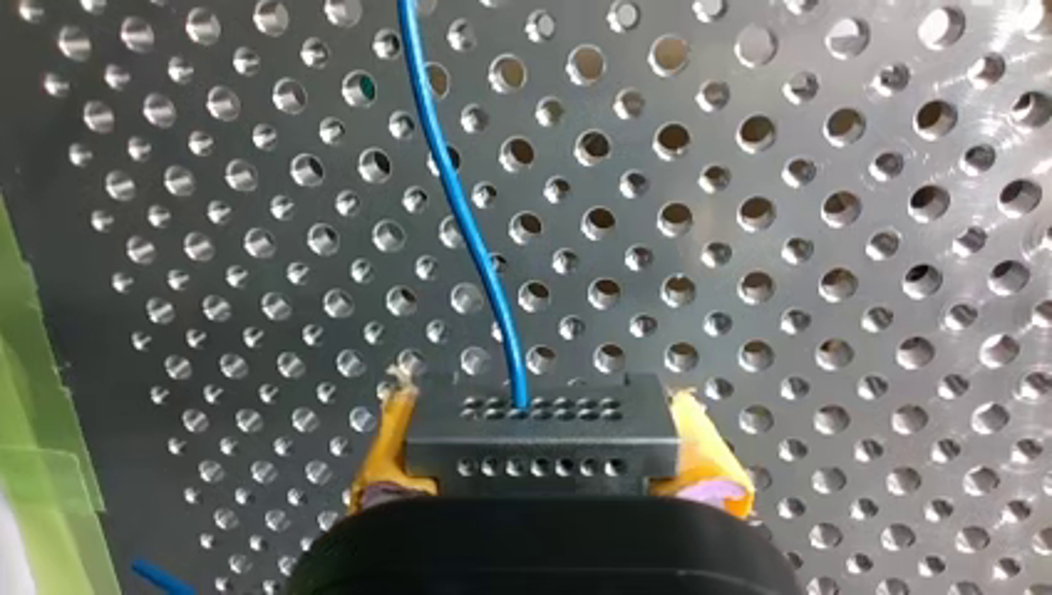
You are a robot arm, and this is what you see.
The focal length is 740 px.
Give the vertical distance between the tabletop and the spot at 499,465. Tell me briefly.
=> Its height is 97 mm.
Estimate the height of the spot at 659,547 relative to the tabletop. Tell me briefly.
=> It's 127 mm up.
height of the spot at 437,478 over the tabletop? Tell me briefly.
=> It's 99 mm up.
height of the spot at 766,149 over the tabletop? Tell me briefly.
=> Its height is 0 mm.
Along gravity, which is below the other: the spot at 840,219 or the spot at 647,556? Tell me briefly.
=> The spot at 840,219 is lower.
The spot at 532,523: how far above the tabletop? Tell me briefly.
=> It's 126 mm up.
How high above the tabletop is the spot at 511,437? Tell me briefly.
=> It's 96 mm up.
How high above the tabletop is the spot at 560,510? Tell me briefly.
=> It's 123 mm up.
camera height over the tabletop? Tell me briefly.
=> It's 194 mm up.
